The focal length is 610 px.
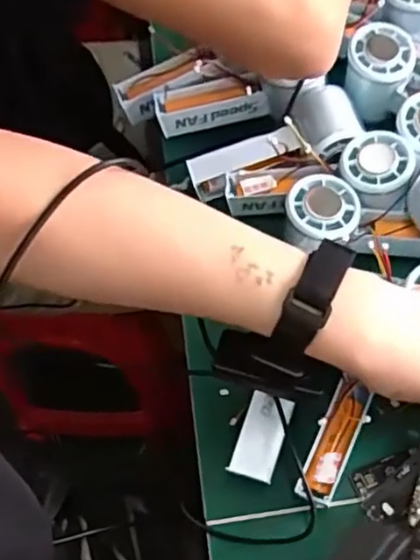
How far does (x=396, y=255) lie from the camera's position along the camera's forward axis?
0.50 meters

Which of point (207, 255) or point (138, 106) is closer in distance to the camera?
point (207, 255)

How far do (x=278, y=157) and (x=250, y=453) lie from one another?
25.1 cm

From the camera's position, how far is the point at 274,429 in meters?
0.42

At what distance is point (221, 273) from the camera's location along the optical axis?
342 millimetres

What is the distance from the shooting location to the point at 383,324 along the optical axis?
1.133 ft

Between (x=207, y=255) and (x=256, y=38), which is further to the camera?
(x=256, y=38)

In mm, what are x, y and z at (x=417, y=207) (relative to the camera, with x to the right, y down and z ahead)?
(163, -55, 480)

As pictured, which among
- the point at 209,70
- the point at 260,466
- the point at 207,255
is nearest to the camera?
the point at 207,255

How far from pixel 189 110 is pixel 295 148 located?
10.1 centimetres

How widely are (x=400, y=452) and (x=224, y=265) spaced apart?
20.6cm

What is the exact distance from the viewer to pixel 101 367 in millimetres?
1108

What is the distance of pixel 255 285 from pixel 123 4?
215 mm

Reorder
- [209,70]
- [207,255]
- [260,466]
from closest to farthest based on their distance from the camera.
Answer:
[207,255], [260,466], [209,70]

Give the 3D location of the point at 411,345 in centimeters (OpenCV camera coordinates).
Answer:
(11.8, 3.8, 34.5)

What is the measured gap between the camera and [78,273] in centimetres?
35.6

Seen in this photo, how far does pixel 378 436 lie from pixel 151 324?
1.633 feet

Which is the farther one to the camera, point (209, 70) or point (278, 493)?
point (209, 70)

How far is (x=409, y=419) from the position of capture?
0.44 meters

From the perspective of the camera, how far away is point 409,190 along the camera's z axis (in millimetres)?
477

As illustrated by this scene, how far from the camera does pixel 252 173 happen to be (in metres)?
0.54

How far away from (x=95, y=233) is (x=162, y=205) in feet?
0.13

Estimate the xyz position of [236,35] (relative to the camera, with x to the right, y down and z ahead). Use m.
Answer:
(0.021, -0.155, 0.448)
